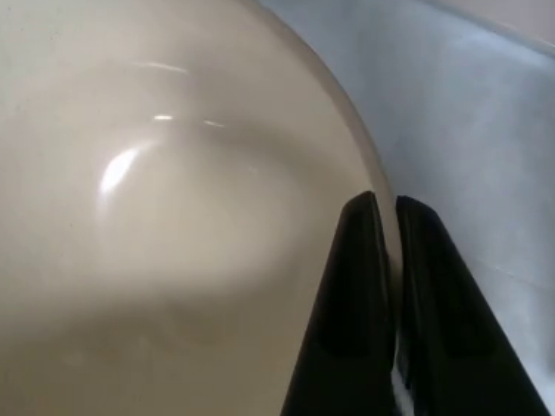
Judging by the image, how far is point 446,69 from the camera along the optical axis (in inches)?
22.33

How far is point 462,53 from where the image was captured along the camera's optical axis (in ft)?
1.821

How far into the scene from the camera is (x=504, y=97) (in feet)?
1.827

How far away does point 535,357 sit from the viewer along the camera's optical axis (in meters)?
0.596

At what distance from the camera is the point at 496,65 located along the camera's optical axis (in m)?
0.545

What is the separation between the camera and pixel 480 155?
578mm

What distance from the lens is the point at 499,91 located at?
55.5 centimetres

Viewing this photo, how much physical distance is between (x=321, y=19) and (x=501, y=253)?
0.370m

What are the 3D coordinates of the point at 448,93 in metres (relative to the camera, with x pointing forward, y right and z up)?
(0.575, 0.209, 0.142)

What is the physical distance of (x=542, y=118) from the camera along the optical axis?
1.807ft

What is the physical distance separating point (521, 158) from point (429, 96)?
13.9cm

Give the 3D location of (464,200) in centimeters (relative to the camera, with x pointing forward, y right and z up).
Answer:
(59.0, 23.6, 1.0)

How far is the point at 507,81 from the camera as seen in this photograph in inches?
21.57

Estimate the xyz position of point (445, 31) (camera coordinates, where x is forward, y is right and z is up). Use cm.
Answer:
(54.7, 19.5, 20.6)
